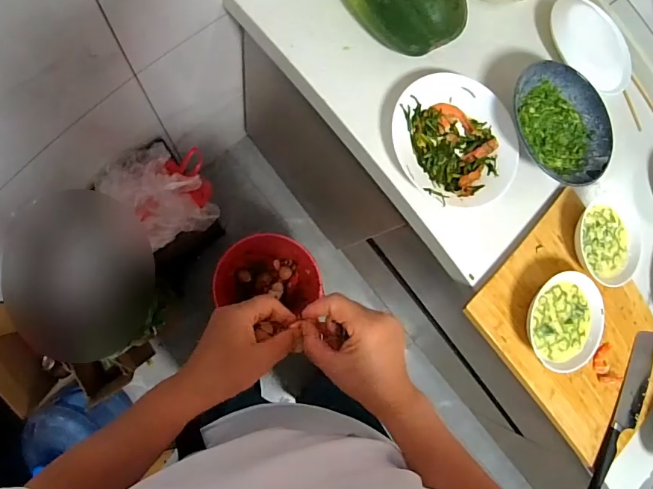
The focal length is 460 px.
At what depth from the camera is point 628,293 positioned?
67.6cm

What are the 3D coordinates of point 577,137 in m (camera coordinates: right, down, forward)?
(0.408, -0.168, 0.649)

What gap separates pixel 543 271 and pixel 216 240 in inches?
43.55

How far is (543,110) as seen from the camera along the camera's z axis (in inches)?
25.31

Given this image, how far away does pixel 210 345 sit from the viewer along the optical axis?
0.41m

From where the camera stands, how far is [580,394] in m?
0.65

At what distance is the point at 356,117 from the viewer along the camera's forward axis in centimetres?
64.4

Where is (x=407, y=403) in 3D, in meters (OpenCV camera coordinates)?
(0.075, 0.148, 0.405)

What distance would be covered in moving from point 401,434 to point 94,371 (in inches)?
44.07

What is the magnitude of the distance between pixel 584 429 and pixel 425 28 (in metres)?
0.69

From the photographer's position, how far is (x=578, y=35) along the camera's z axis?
0.67 m

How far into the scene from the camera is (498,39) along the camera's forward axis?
2.286 ft

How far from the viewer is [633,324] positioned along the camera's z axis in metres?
0.68

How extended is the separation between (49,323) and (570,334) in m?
1.26

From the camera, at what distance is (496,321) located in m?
0.62

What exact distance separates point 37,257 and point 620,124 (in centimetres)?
134.5

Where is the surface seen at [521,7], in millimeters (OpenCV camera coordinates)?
(369, -435, 715)
